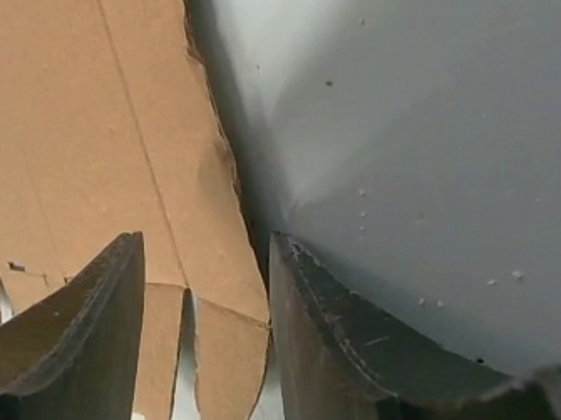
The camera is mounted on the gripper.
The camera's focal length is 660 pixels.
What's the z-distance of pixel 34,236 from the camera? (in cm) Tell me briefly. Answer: 32 centimeters or so.
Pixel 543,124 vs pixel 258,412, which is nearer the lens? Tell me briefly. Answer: Pixel 543,124.
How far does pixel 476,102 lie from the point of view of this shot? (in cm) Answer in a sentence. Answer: Its depth is about 11 centimeters.
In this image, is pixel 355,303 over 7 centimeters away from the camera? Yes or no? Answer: Yes
